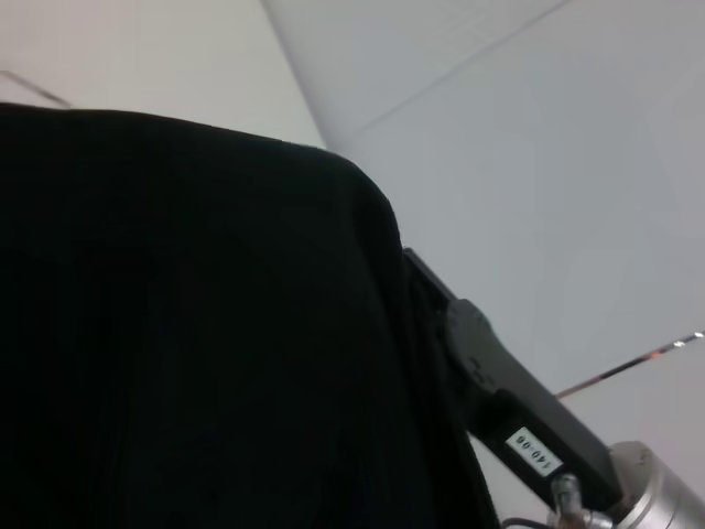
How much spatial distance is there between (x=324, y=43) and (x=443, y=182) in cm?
22.2

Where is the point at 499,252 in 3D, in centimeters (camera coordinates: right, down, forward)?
(14.9, -1.4, 64.7)

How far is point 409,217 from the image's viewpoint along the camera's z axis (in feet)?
2.267

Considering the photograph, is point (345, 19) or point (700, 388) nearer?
point (700, 388)

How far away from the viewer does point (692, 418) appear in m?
0.562

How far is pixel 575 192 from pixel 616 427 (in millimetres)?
213

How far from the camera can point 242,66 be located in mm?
631

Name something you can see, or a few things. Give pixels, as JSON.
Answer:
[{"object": "shirt", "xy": [188, 332]}]

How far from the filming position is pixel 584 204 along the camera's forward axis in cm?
62.1

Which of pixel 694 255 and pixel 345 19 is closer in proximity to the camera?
pixel 694 255

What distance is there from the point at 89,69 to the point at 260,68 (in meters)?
0.322

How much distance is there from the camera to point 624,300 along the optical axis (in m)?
0.597

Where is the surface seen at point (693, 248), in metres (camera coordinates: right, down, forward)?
(0.298, -0.016, 0.580)

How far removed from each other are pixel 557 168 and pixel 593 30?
135 millimetres

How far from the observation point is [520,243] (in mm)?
641

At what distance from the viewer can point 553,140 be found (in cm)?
64.1

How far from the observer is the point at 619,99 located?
62.1cm
